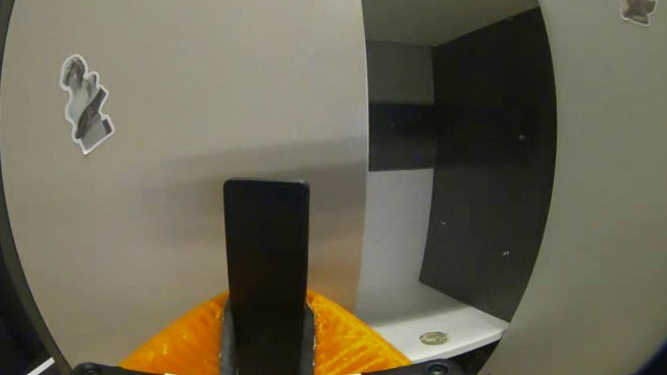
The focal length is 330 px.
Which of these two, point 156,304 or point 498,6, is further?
point 498,6

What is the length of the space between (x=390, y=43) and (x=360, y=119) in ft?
1.048

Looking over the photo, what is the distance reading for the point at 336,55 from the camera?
16.6 cm

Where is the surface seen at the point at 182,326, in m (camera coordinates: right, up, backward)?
(-0.055, -0.064, -0.106)

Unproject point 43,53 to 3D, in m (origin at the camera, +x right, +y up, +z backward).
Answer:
(-0.163, 0.084, -0.115)

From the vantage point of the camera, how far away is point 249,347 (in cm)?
12.3

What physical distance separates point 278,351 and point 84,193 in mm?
139

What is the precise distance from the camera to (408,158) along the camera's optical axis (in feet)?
1.560

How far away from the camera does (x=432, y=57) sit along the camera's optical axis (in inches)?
17.44

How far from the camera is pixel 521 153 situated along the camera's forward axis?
0.301 m

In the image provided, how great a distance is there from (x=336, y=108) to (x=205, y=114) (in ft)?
0.230

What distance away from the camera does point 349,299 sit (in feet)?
0.655

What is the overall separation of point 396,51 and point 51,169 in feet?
1.469

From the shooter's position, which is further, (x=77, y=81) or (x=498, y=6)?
(x=498, y=6)

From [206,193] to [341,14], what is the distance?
137mm

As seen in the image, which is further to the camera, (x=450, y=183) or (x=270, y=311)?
(x=450, y=183)

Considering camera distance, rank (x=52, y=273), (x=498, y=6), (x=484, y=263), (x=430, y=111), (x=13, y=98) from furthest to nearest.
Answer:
(x=430, y=111) > (x=484, y=263) > (x=498, y=6) > (x=52, y=273) > (x=13, y=98)

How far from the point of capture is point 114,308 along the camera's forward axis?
161 mm

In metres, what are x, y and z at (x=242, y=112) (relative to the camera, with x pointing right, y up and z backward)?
(-0.047, 0.044, -0.160)

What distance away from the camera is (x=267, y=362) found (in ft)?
0.411

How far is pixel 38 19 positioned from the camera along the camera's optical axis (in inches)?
4.22

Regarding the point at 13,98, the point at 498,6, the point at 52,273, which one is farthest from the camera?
the point at 498,6

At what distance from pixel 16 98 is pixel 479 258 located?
1.574 feet
